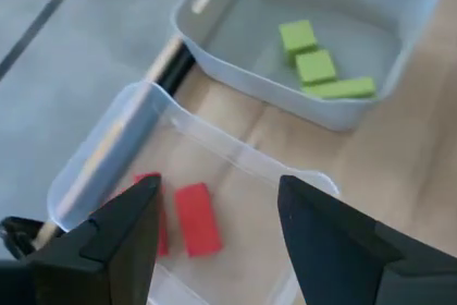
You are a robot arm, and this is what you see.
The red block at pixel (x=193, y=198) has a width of 3 cm.
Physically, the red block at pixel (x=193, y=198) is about 6 cm in length.
